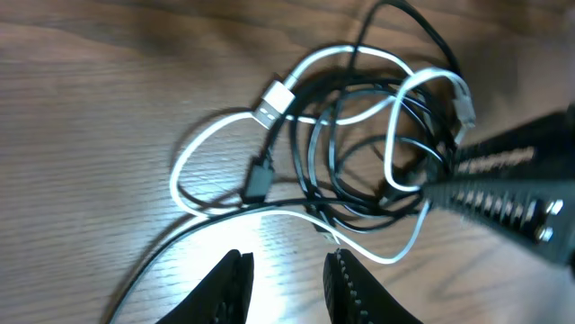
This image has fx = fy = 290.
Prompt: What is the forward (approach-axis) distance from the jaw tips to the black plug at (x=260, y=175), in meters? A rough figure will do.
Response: 0.09 m

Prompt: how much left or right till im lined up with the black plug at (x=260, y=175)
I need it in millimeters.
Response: 18 mm left

